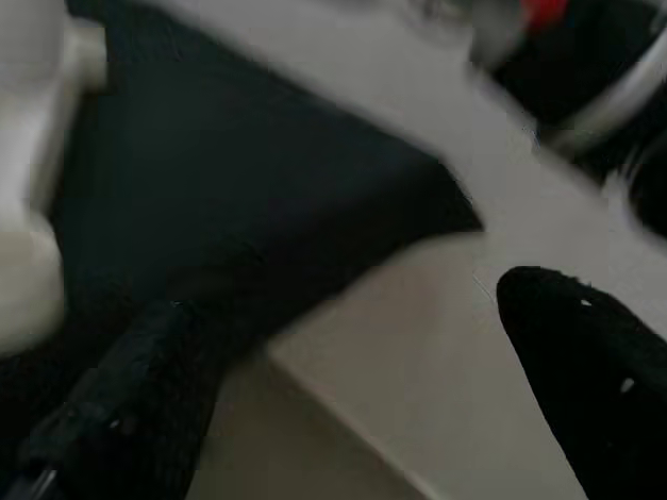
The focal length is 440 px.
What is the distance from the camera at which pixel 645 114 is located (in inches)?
5.99

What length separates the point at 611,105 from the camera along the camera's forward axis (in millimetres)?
156

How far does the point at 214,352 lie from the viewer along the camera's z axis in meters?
0.084

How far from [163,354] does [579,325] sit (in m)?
0.067

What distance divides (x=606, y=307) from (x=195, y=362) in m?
0.071

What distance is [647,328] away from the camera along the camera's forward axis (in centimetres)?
6.8

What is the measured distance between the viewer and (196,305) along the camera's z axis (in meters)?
0.078

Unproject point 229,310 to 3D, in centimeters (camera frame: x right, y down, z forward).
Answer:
(-2.1, 1.2, 8.9)

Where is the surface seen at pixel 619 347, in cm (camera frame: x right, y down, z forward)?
(4.2, 1.4, 6.3)

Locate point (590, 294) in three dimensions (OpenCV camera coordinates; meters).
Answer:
(0.045, 0.008, 0.075)

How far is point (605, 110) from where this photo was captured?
0.157 meters

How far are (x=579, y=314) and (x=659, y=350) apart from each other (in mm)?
12

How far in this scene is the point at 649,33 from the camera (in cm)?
14.5

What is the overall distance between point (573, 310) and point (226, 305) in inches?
2.52

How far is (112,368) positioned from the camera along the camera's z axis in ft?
0.206

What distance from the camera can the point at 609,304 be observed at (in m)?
0.072
